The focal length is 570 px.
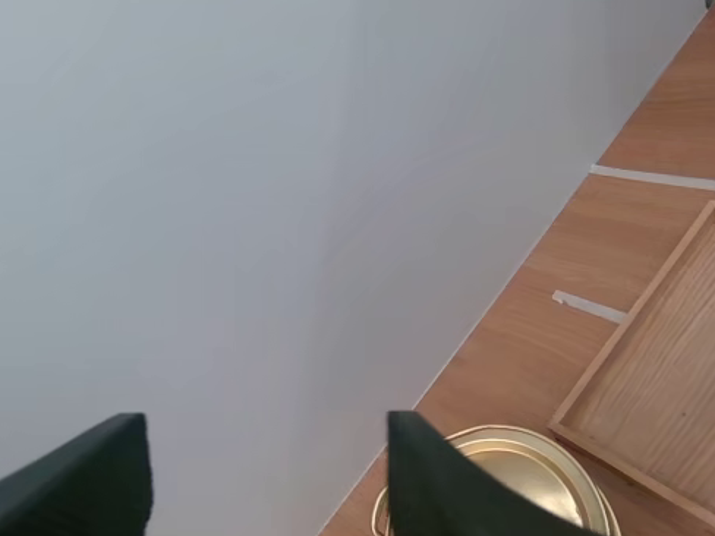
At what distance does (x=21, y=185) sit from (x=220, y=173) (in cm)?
13.3

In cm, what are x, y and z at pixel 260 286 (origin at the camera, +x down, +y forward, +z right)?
(1.5, 46.6, -8.0)

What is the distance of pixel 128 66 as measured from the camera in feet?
1.19

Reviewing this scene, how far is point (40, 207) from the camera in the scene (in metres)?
0.35

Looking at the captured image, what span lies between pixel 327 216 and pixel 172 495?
27.3cm

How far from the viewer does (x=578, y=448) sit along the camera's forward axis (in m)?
0.48

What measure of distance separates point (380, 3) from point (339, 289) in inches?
9.38

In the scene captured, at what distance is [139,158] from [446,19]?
0.29 meters

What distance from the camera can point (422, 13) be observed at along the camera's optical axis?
1.595ft

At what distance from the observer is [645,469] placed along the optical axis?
1.471 feet

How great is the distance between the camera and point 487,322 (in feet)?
2.07

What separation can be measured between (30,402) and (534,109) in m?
0.53

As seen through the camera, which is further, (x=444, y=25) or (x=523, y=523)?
(x=444, y=25)

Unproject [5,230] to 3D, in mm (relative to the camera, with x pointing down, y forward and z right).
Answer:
(-24, 346, -221)

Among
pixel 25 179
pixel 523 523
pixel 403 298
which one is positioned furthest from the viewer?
pixel 403 298

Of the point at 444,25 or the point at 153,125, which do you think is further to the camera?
the point at 444,25

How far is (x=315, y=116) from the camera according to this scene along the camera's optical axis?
0.45m

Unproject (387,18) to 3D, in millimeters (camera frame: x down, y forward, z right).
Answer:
(-201, 467, 24)

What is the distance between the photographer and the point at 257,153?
43.3 centimetres

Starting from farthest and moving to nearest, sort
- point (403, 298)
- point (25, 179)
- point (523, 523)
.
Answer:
point (403, 298) > point (25, 179) > point (523, 523)

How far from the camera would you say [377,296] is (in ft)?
1.78

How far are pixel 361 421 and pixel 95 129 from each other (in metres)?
0.37
